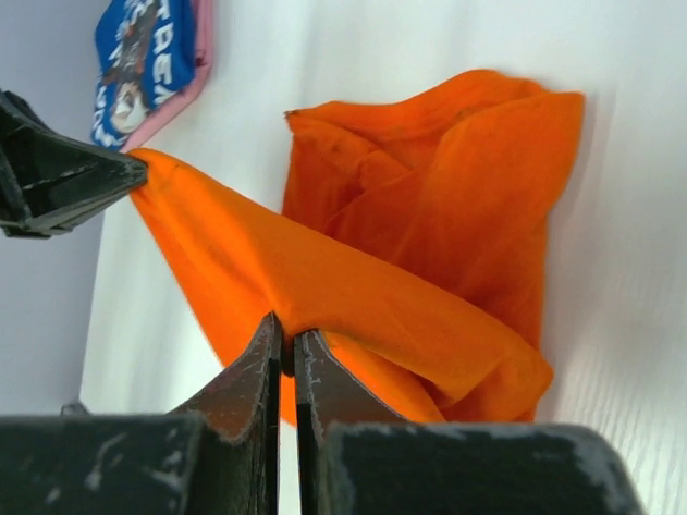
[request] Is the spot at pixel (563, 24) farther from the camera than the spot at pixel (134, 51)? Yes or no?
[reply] No.
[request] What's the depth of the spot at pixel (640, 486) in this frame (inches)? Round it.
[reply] 8 inches, roughly.
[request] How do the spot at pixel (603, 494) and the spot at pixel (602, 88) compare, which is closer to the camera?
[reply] The closer one is the spot at pixel (603, 494).
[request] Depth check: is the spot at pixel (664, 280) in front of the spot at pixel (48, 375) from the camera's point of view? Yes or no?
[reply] Yes.
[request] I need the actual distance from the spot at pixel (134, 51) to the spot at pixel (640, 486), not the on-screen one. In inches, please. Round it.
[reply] That's roughly 24 inches.
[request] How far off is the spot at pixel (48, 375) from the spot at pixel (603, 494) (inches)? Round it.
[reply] ~35 inches
